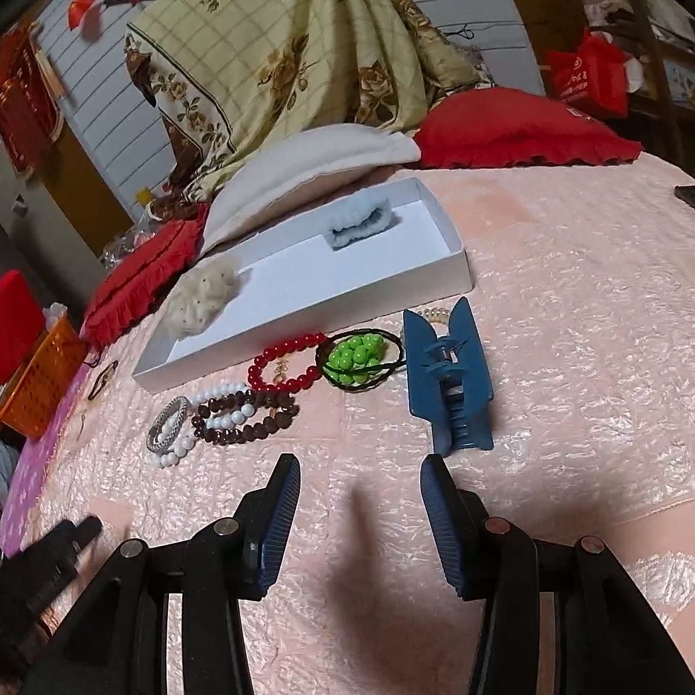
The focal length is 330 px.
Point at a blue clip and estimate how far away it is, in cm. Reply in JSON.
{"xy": [451, 392], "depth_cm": 14.5}
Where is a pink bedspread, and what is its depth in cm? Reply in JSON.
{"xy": [638, 384], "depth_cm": 12.7}
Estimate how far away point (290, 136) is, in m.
0.731
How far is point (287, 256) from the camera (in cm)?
37.3
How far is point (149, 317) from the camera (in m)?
0.480
